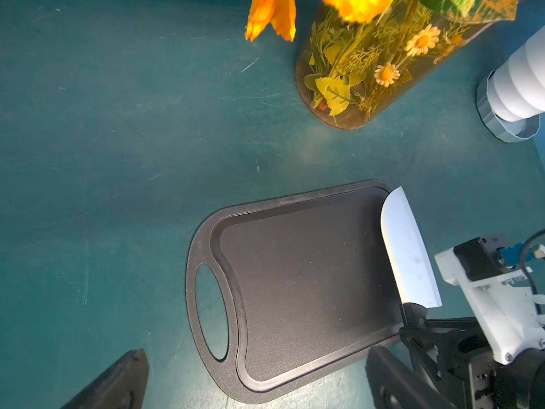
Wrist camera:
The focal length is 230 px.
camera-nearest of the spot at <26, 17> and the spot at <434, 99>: the spot at <26, 17>
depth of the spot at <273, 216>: 28.2 cm
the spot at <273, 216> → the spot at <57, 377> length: 25.2 cm
